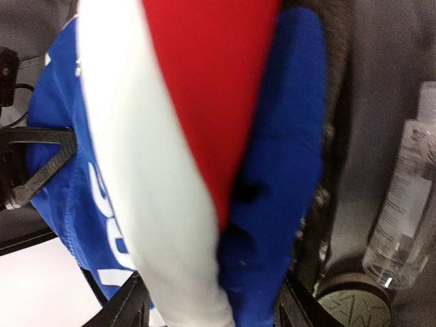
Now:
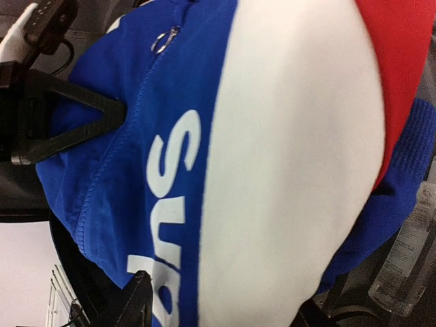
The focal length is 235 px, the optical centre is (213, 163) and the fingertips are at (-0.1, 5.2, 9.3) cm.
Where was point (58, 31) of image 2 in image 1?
[7, 84]
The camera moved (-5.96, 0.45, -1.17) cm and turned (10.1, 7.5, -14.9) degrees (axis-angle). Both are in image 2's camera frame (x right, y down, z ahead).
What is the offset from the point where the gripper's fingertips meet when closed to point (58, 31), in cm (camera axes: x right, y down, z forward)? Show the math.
In image 1: (7, 84)
Lens distortion: too large to triangulate
Depth by eye ≈ 14.6 cm
Right of the camera ≈ -13.1 cm
Down from the camera ≈ -11.2 cm
From the fingertips = (right, down, depth) - fingertips = (-13.1, -11.2, 14.6) - (-0.1, 5.2, 9.3) = (-13.0, -16.4, 5.3) cm
Between the fingers? no
